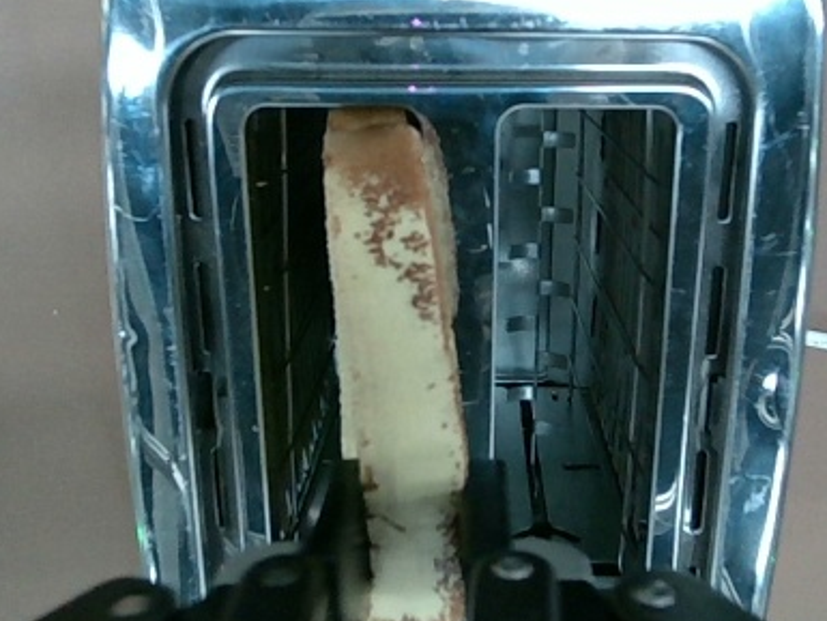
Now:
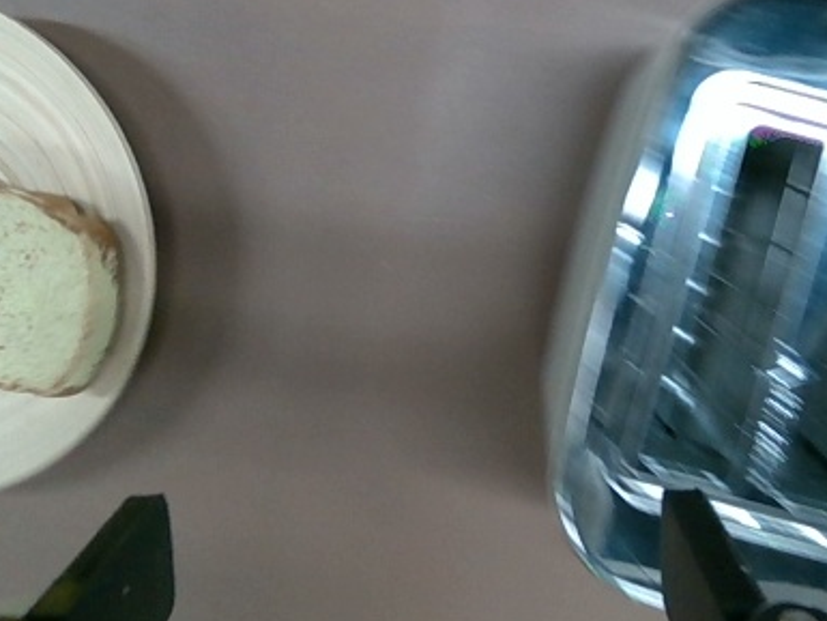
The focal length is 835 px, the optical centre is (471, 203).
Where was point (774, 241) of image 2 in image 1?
hidden
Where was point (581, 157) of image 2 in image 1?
hidden
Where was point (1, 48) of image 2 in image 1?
out of view
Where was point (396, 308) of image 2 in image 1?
[87, 361]
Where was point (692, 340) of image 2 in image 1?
hidden
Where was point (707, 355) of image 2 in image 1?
hidden
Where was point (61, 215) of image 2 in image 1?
out of view
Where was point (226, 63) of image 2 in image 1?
out of view
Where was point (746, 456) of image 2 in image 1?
hidden
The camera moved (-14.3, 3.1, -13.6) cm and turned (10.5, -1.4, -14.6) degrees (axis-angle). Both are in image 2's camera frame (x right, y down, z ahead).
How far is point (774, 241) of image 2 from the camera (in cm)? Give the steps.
In image 1: hidden, so can't triangulate
Depth ≈ 34.4 cm
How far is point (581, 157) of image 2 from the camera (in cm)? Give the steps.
In image 1: hidden, so can't triangulate
Depth ≈ 49.1 cm
